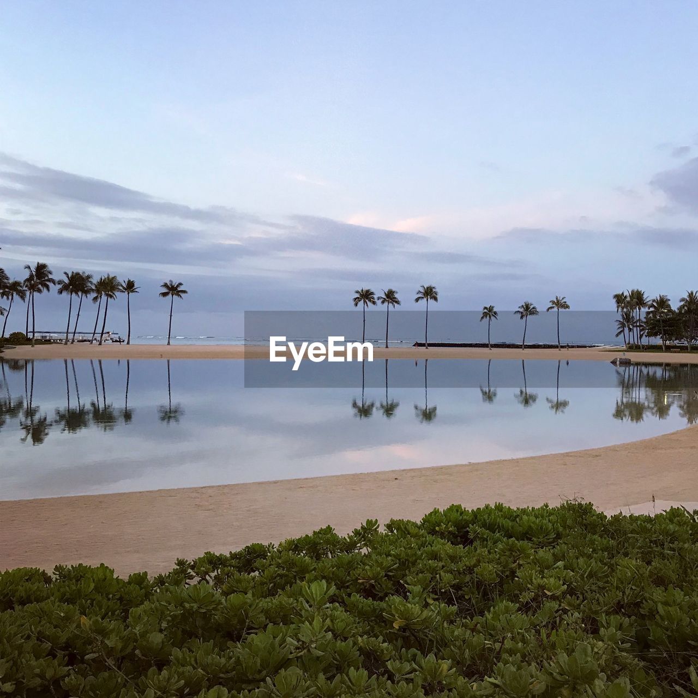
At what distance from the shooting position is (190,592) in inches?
107

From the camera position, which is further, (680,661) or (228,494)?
(228,494)

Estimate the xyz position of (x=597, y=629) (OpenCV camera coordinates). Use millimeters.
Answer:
(1249, 1407, 2830)

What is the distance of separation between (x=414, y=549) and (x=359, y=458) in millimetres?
10857

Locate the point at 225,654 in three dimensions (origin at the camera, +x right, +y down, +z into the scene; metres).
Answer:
(-0.49, 1.21, 2.24)

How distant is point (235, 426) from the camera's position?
773 inches

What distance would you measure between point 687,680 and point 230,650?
73.3 inches

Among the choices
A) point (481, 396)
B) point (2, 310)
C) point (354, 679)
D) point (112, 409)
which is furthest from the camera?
point (2, 310)

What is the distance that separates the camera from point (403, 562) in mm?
3543

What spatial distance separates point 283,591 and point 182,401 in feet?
80.1

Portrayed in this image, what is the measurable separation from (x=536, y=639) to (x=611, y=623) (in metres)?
0.43

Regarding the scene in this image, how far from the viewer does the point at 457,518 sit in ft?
15.1

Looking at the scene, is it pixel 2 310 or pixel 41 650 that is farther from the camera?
pixel 2 310

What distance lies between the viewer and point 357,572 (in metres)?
3.29

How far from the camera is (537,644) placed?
2.32 meters

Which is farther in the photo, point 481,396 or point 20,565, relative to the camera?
point 481,396

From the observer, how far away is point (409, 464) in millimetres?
13836

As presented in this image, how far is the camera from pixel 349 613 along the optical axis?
286 centimetres

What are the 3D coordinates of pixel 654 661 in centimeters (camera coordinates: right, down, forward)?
(131, 134, 242)

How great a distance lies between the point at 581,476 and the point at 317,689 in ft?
34.5

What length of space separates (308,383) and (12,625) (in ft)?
118

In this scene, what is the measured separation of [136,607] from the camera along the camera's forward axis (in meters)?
2.99

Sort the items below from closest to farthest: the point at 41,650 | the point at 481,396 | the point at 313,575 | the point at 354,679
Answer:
the point at 354,679
the point at 41,650
the point at 313,575
the point at 481,396
